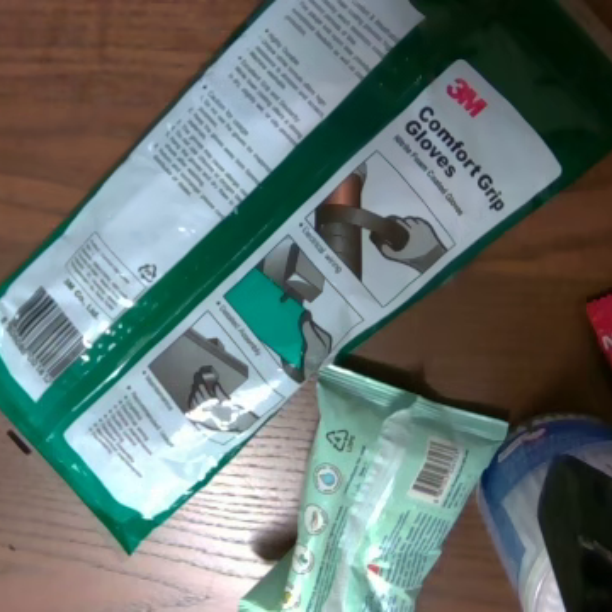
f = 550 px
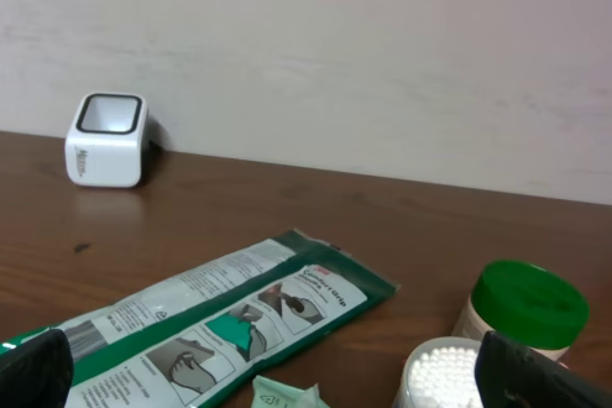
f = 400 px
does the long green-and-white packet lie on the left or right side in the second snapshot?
left

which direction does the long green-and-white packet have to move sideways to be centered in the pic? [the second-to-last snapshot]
left

